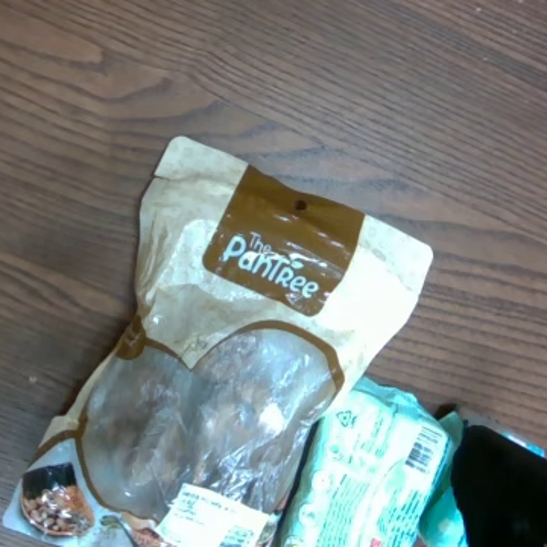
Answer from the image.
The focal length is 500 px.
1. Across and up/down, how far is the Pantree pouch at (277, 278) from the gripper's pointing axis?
The gripper should go 3.6 centimeters right and 4.0 centimeters down.
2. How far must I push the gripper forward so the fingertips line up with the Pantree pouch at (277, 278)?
About 15.4 centimeters.
